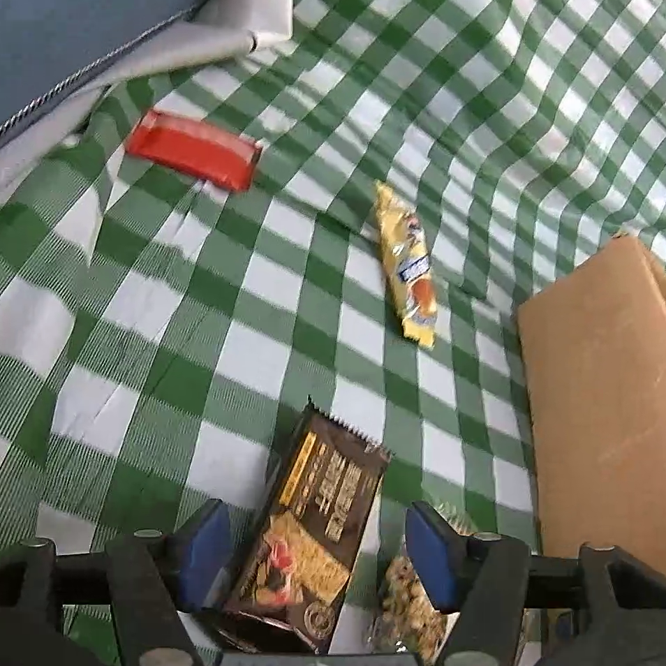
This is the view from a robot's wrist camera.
Query: To pass between the black cracker packet at 315,521 and the red packet at 194,149 without going around either, which side of the black cracker packet at 315,521 should the fingers skim past, right or left? Answer in JSON.
Result: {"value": "left"}
Query: Suppose the round puffed-grain cake at 405,611 and the red packet at 194,149 trade spots. Would the round puffed-grain cake at 405,611 then be the one farther right in the image? Answer in JSON.
Result: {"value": "no"}
Query: After a pan to centre the open cardboard box at 615,409 that goes twice as far as needed, on which side of centre does the open cardboard box at 615,409 end up, left or right? Answer in JSON.
Result: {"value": "left"}
